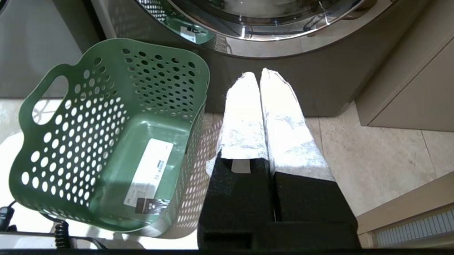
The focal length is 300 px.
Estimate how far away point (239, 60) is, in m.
0.659
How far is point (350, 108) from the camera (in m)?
0.916
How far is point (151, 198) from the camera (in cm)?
73.4
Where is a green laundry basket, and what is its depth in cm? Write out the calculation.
Location: (99, 174)
Endpoints: (89, 224), (126, 39)
Size in pixels = √((126 − 89)² + (224 − 39)²) = 189 px
True size ≈ 43.0 cm
Depth = focal length × true size / size in pixels = 300 × 43.0 / 189 = 68.3 cm
